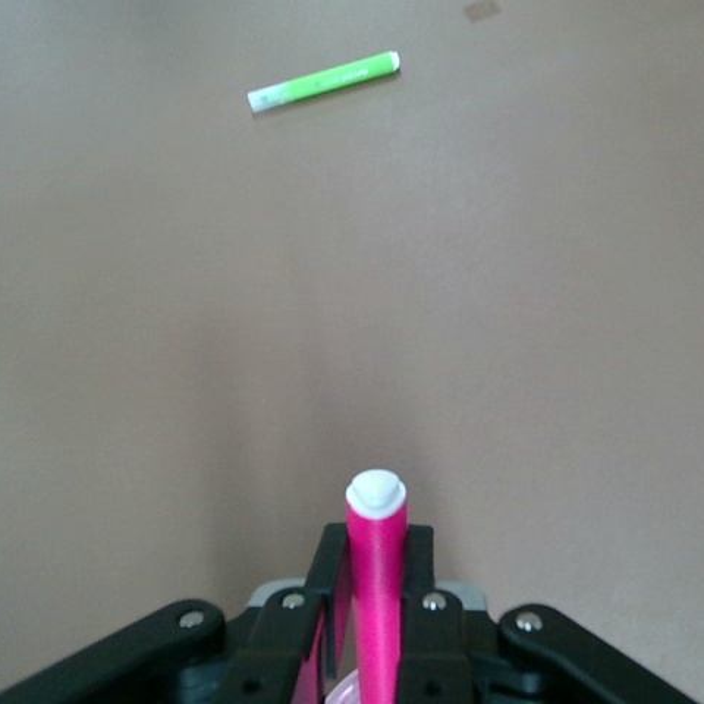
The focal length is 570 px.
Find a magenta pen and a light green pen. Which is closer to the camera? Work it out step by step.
Magenta pen: at (377, 512), depth ≈ 14.1 cm
Light green pen: at (380, 65), depth ≈ 47.9 cm
Compare the depths: 14.1 < 47.9
Closer to the camera: magenta pen
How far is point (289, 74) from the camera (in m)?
0.50
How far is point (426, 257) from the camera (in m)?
0.40
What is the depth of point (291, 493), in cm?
33.9
